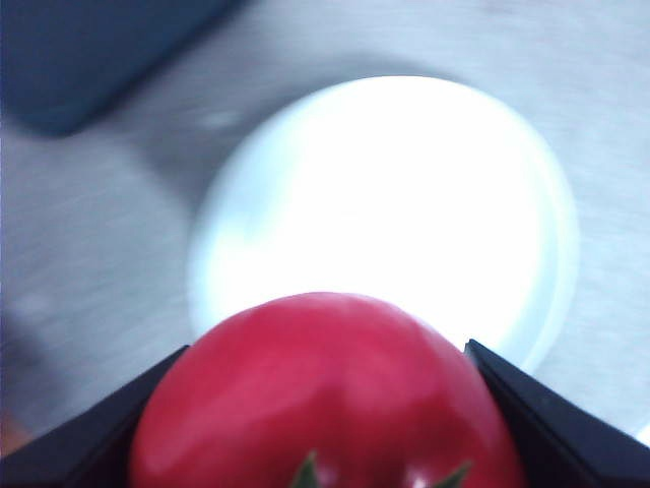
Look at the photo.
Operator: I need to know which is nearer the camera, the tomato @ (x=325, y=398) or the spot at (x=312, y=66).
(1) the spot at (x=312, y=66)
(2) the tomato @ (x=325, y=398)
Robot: 2
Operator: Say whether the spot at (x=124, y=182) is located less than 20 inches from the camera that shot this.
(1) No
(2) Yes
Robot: 2
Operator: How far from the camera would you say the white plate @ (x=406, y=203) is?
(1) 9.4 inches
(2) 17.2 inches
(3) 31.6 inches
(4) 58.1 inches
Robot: 1
